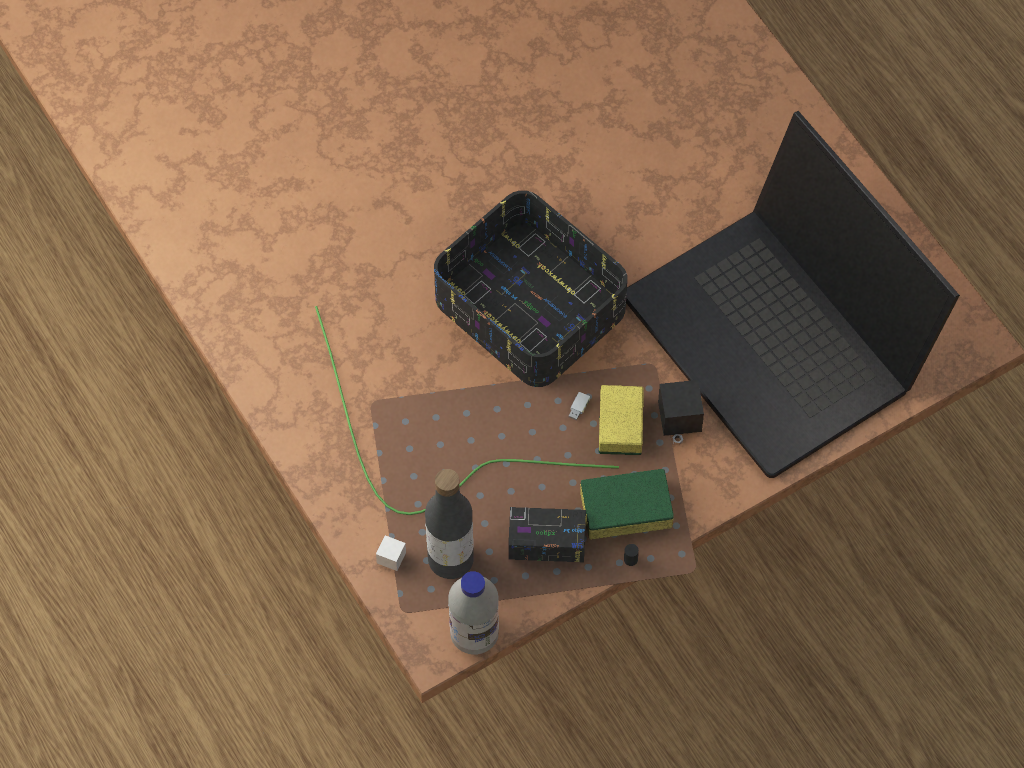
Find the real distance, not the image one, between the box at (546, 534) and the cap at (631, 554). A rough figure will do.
0.1m
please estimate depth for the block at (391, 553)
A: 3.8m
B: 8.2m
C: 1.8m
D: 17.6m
A
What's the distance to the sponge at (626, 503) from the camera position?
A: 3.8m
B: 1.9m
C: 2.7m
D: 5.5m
A
